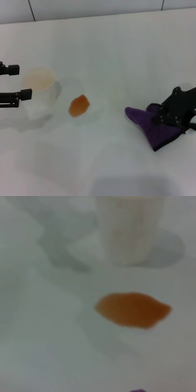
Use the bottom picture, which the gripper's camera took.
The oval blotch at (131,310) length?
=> About 63 mm
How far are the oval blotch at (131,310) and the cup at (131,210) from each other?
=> About 87 mm
